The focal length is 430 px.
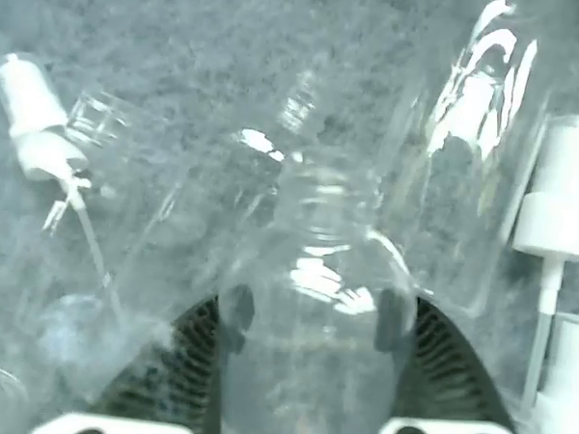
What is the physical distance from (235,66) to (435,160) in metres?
0.082

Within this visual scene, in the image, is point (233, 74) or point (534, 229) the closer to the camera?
point (534, 229)

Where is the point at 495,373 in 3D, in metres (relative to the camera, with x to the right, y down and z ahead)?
(0.065, 0.049, 0.135)

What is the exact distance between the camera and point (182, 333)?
10.0 centimetres

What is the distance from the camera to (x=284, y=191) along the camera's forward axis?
153 mm

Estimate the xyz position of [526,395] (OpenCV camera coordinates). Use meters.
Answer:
(0.073, 0.055, 0.132)

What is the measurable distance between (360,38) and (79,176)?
4.65 inches

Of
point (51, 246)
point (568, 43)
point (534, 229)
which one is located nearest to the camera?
point (534, 229)

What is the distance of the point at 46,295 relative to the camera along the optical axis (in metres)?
0.167

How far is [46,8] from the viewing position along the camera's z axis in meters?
0.185

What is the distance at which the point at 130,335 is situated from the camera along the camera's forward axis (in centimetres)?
15.8

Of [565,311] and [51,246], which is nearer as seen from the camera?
[565,311]

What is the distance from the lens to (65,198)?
0.171 metres

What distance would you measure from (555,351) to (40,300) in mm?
178

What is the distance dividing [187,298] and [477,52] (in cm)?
13.3

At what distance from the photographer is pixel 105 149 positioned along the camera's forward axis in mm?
170

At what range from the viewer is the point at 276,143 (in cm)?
15.8
